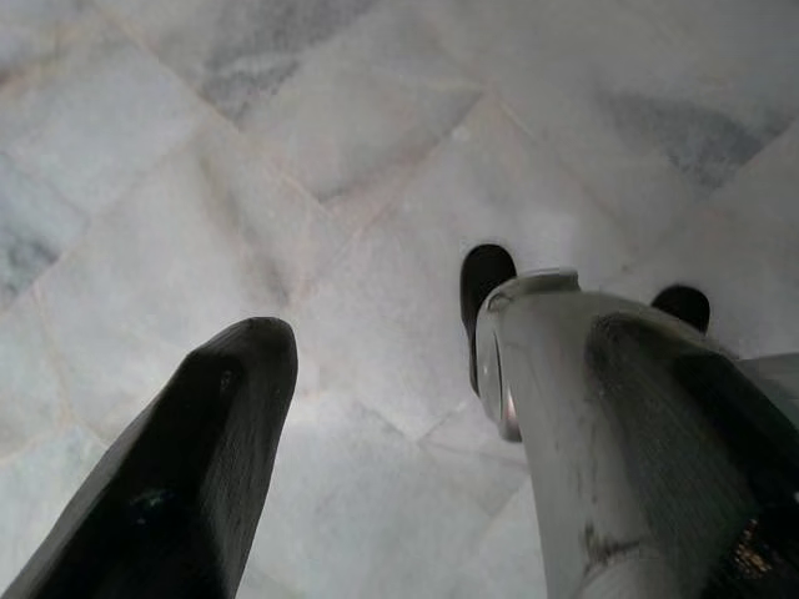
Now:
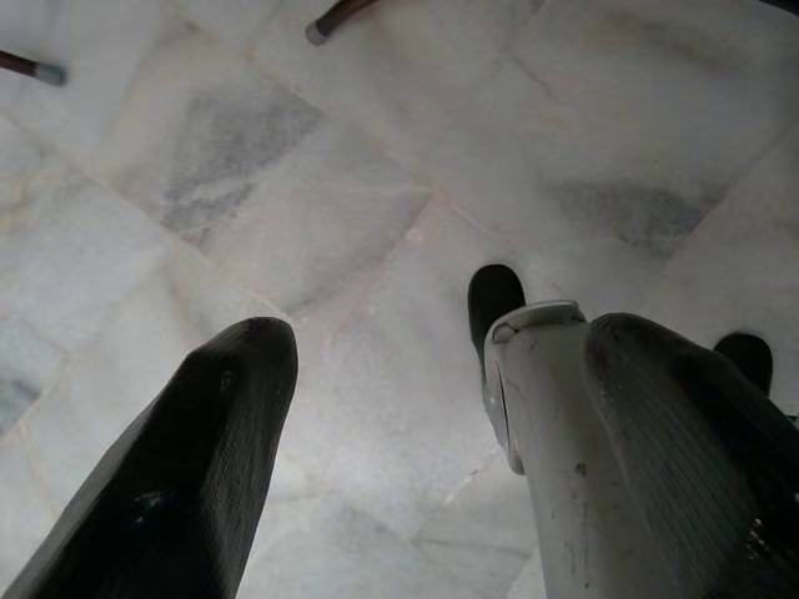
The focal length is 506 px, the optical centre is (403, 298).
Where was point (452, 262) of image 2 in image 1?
[495, 166]
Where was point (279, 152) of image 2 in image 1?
[329, 31]
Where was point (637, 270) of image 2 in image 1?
[684, 195]
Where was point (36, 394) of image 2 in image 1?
[54, 258]
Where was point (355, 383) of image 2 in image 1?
[380, 279]
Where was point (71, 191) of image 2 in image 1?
[107, 49]
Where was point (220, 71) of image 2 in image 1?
out of view
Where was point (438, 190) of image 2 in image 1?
[491, 89]
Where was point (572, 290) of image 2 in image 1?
[612, 208]
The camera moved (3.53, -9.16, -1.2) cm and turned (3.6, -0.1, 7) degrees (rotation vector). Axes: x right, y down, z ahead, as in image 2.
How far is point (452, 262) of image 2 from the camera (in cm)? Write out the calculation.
In image 1: (495, 166)
Lens distortion: small
With the camera's turn undone = (495, 166) rotated by (-3.6, 0.1, -7) degrees = (480, 189)
Disparity in y = 189 − 262 = -73 px
Pixels from centre = 189 − 298 = -109 px
Depth = (focal length × move down − pixels from centre × move ahead) / disparity = (506 × (-9.16) − (-109) × (-1.2)) / (-73) = (-4634.96 − 130.8) / (-73) = -4765.76 / (-73) = 65.3 cm
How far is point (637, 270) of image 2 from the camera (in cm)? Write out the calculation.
In image 1: (684, 195)
Lens distortion: small
With the camera's turn undone = (684, 195) rotated by (-3.6, 0.1, -7) degrees = (669, 195)
Disparity in y = 195 − 270 = -75 px
Pixels from centre = 195 − 298 = -103 px
Depth = (focal length × move down − pixels from centre × move ahead) / disparity = (506 × (-9.16) − (-103) × (-1.2)) / (-75) = (-4634.96 − 123.6) / (-75) = -4758.56 / (-75) = 63.4 cm
